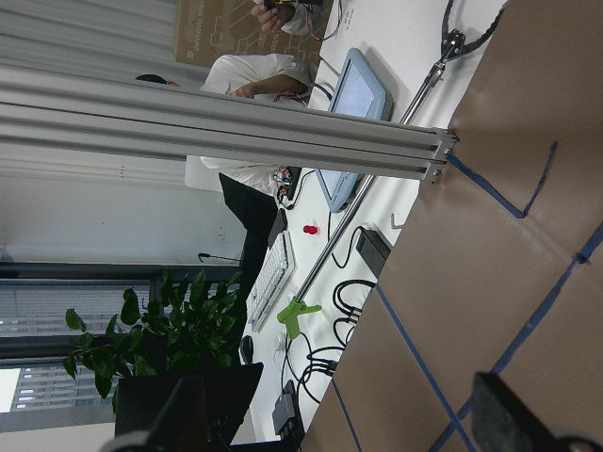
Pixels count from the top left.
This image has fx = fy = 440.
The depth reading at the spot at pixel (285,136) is 47.2 cm.
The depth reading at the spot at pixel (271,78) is 141.5 cm.
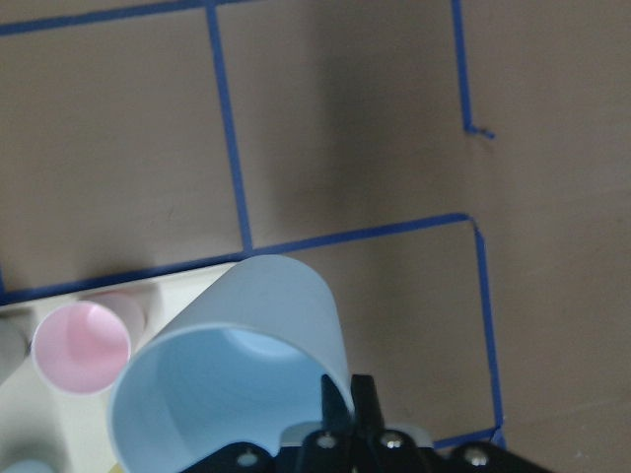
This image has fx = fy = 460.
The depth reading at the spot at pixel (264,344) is 21.7 cm.
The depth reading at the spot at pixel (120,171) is 44.2 cm.
